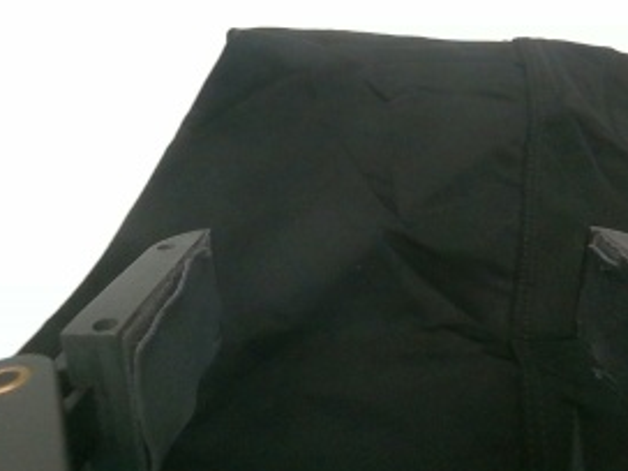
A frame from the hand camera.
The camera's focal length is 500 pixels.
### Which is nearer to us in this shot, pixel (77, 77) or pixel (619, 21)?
pixel (77, 77)

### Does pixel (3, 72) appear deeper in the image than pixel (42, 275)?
yes

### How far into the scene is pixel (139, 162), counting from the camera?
roughly 15.8 cm

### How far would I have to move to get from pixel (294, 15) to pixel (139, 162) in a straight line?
roughly 8.6 cm

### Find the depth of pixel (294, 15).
roughly 19.4 cm

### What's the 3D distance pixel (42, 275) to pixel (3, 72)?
roughly 7.4 cm

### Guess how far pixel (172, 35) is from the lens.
roughly 18.2 cm

